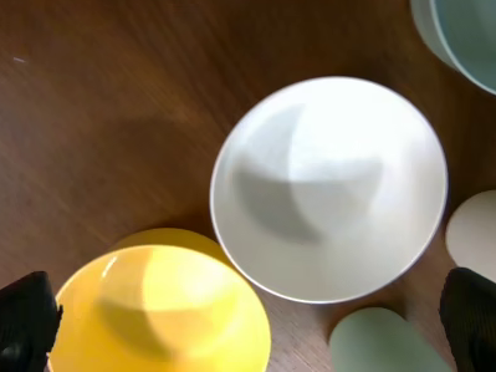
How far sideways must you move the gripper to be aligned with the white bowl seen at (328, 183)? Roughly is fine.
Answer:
5 cm right, approximately.
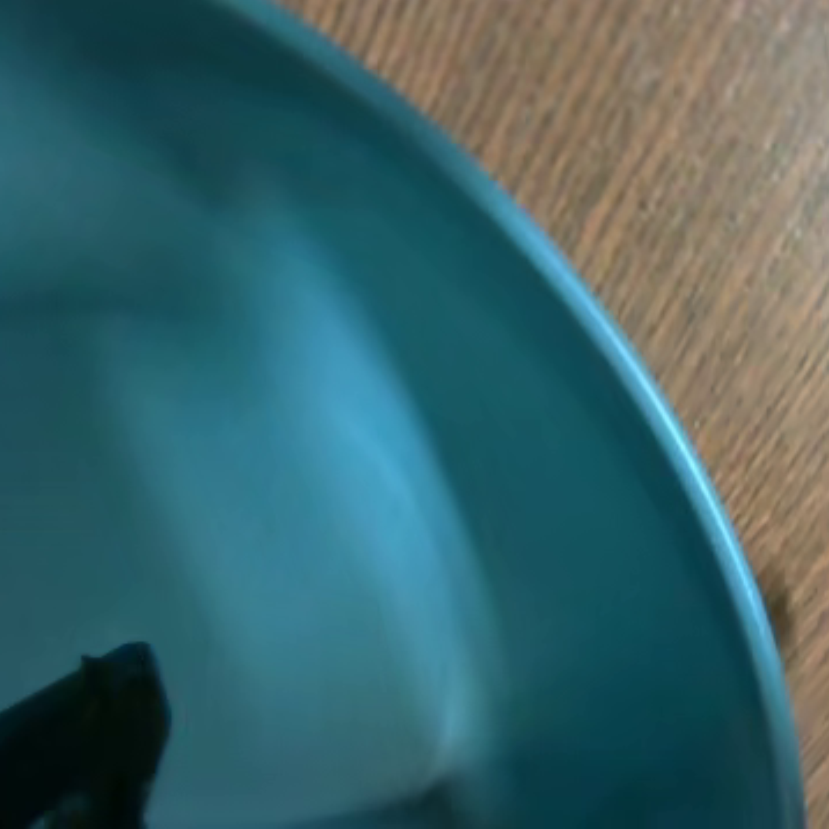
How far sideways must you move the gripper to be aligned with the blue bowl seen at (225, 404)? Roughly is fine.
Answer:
5 cm left, approximately.
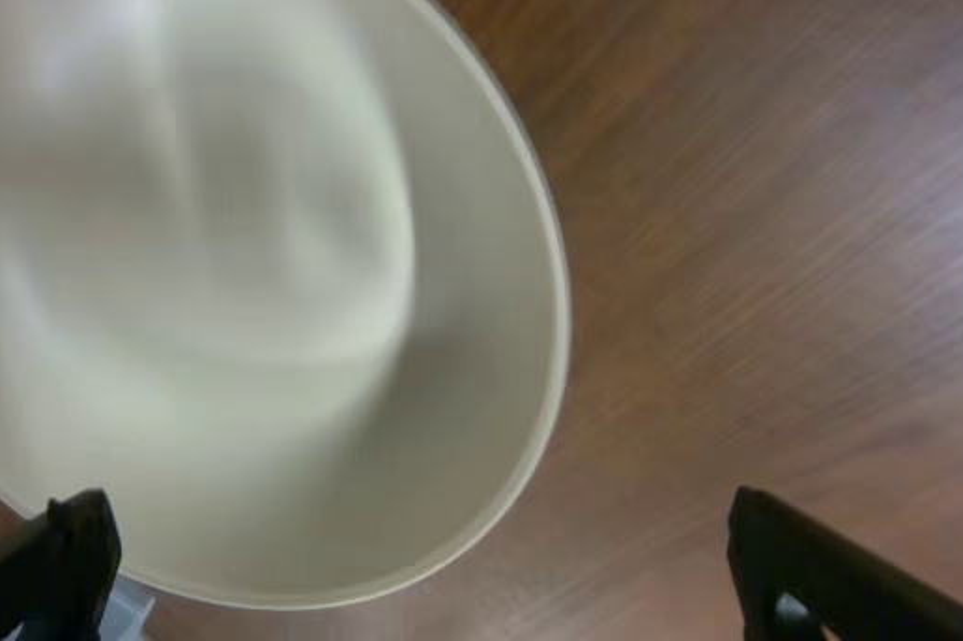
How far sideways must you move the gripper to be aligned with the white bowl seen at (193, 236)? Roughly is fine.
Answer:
7 cm left, approximately.
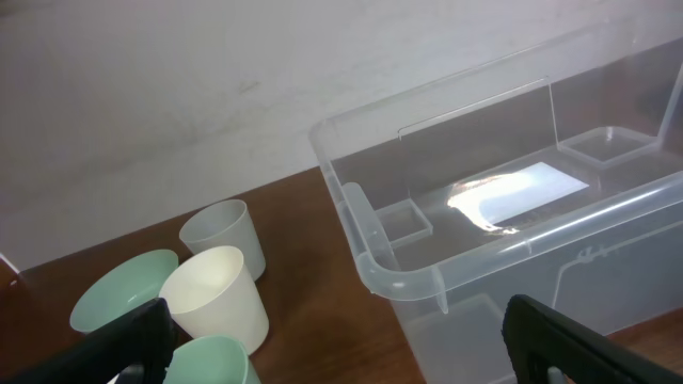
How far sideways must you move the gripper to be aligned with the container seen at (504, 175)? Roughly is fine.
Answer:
20 cm right, approximately.
